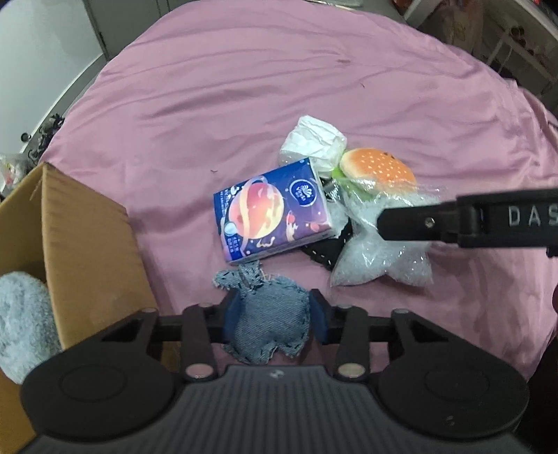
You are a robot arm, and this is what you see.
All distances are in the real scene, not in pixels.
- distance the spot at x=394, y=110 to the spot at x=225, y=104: 17 centimeters
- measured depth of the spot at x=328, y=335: 10 centimeters
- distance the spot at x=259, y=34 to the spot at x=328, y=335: 35 centimeters
